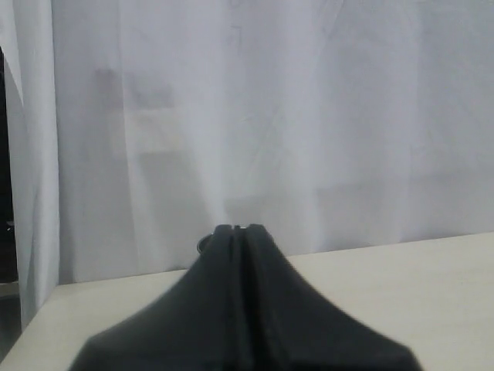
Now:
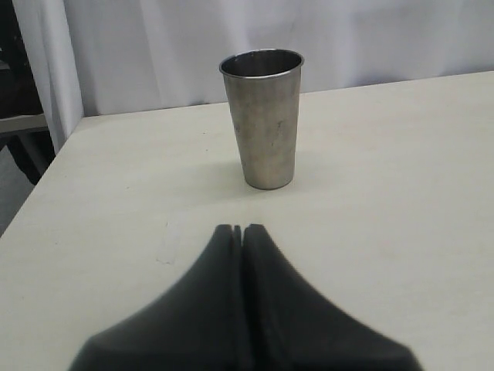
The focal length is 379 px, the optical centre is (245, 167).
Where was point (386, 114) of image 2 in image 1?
[355, 282]
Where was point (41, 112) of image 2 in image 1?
[14, 280]
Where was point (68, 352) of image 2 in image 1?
out of view
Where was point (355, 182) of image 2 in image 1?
hidden
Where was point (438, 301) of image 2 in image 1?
out of view
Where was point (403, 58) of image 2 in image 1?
[364, 226]
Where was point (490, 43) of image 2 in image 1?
[439, 213]
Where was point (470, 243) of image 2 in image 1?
out of view
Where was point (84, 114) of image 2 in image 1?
[59, 282]
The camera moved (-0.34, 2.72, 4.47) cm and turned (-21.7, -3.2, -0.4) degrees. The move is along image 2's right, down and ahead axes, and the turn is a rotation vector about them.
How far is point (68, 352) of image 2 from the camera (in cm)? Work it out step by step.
In image 1: out of view, so can't triangulate
Depth ≈ 30.0 cm
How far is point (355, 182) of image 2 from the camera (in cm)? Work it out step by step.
In image 1: hidden, so can't triangulate
Depth ≈ 44.8 cm
